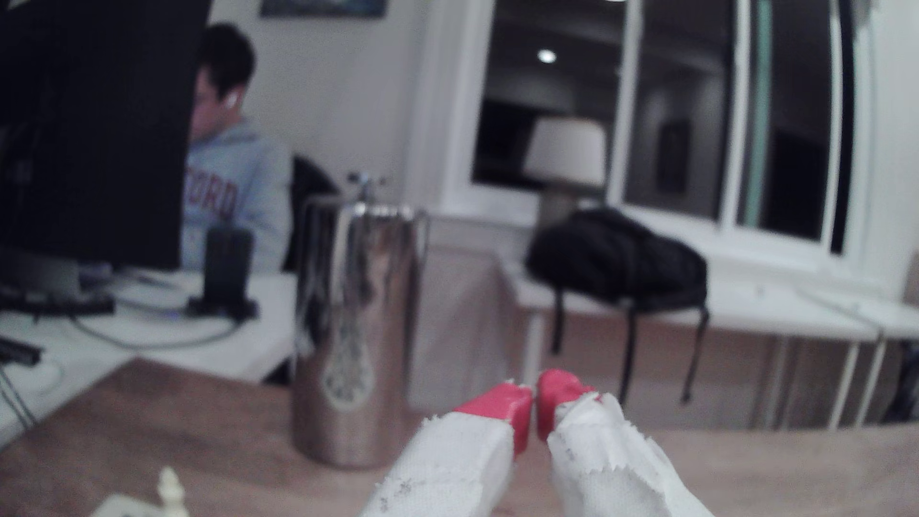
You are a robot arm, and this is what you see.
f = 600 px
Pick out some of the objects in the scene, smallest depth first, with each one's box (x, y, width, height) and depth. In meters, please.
shiny metal canister: [292, 175, 136, 293]; 0.255 m
black computer monitor: [0, 0, 211, 292]; 0.312 m
black phone stand: [186, 226, 73, 96]; 0.379 m
table lamp: [524, 116, 82, 112]; 0.535 m
framed picture: [656, 120, 35, 74]; 0.655 m

